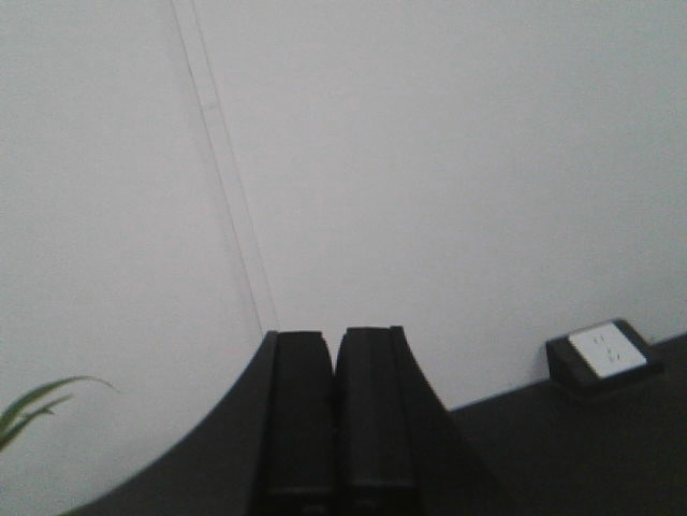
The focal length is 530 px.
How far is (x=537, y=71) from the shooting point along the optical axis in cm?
83.0

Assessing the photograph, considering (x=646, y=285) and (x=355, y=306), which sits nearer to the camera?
(x=355, y=306)

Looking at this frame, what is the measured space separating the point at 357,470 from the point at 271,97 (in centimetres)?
71.7

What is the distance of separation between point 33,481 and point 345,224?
0.568 m

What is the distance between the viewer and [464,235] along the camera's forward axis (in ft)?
2.755

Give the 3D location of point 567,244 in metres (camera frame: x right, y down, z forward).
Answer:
(0.385, 0.015, 0.882)

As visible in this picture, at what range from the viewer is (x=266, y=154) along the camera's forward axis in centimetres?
75.7

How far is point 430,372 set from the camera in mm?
858

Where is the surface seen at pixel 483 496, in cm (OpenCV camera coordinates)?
(1.9, 3.4, 6.9)

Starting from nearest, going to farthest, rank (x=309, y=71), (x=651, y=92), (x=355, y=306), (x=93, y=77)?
(x=93, y=77) → (x=309, y=71) → (x=355, y=306) → (x=651, y=92)

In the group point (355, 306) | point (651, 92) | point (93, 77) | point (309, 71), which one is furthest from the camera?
point (651, 92)

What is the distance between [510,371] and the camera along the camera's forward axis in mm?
894

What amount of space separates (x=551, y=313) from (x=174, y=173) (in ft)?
2.110

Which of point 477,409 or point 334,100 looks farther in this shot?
point 477,409

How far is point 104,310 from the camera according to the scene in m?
0.733

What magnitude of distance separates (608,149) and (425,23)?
0.368 metres

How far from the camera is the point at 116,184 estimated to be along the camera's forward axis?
0.717 m

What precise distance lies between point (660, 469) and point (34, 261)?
0.838 m

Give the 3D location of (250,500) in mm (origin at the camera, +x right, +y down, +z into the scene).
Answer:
(-10, 32, 65)

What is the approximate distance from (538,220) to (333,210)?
1.118 ft

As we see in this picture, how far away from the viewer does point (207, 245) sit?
29.64 inches

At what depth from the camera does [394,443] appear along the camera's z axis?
0.264 ft

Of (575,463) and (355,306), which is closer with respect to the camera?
(575,463)
